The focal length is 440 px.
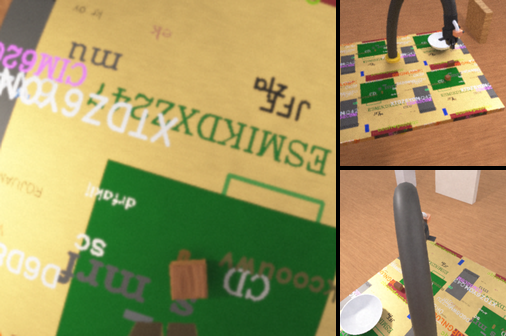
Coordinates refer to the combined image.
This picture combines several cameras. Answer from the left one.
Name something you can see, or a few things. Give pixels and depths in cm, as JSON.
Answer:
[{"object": "cube", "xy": [188, 279], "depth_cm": 27.8}]

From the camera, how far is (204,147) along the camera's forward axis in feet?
1.010

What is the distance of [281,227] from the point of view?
29.8 cm

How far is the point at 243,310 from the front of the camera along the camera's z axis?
0.295 metres

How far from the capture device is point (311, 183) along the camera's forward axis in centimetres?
29.9

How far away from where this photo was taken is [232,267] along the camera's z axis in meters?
0.299

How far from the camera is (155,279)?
303mm

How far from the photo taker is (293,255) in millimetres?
296
